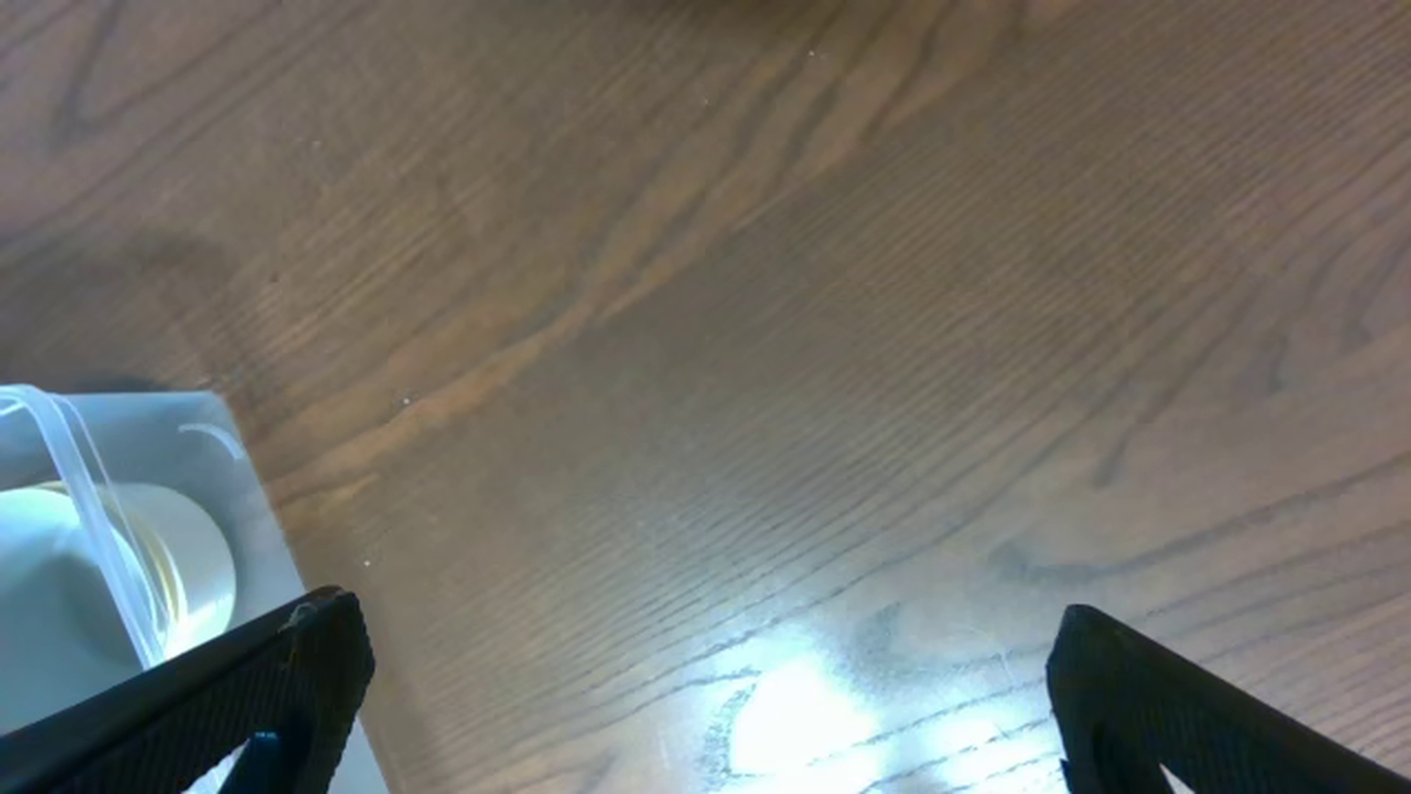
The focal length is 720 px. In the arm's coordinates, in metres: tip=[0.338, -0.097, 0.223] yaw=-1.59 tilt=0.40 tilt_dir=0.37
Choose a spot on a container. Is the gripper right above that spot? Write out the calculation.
Container: at (144, 552)
Going straight down, the gripper lands at: (782, 439)
Gap right in the image ≈ -0.242 m
Gap up in the image ≈ -0.040 m
Image right, in the arm's axes = (cos(yaw), sin(yaw)) = (cos(-1.59), sin(-1.59)) = (-0.019, -1.000)
Image up, in the arm's axes = (-sin(yaw), cos(yaw)) = (1.000, -0.019)
Move = gap right × image right + gap up × image up = -0.242 × (-0.019, -1.000) + (-0.040) × (1.000, -0.019) = (-0.035, 0.243) m
Goal = tip + move = (0.338, -0.097) + (-0.035, 0.243) = (0.303, 0.146) m
Distance to move = √((-0.035)² + 0.243²) = 0.246 m
Lined up (within 0.02 m)? 0.246 ≥ 0.02, so no
